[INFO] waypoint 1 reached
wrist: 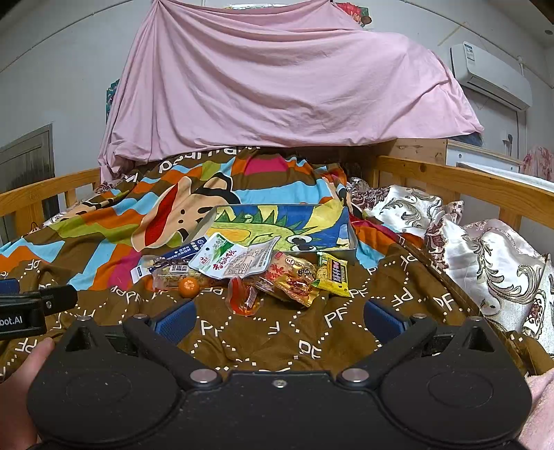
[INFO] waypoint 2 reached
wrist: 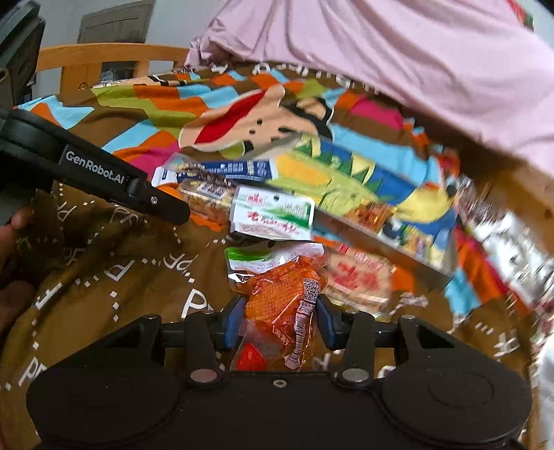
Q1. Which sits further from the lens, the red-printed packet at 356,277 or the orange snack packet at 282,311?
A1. the red-printed packet

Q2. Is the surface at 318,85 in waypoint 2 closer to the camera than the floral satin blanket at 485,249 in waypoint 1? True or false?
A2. false

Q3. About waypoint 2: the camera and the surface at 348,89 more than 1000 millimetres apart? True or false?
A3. false

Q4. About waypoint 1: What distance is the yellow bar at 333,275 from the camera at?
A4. 382 millimetres

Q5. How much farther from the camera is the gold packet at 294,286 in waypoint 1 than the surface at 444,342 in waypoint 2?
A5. 299 millimetres

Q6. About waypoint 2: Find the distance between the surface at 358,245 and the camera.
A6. 314 millimetres

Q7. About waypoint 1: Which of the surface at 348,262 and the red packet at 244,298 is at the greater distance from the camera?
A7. the surface at 348,262

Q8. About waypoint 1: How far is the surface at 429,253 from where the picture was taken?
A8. 355 millimetres

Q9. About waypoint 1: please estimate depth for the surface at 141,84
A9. 908 millimetres

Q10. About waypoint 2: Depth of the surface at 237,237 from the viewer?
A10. 262 millimetres

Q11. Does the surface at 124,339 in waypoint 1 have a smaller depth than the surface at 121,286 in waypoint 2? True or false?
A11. true

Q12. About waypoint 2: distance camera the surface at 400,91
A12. 584 millimetres

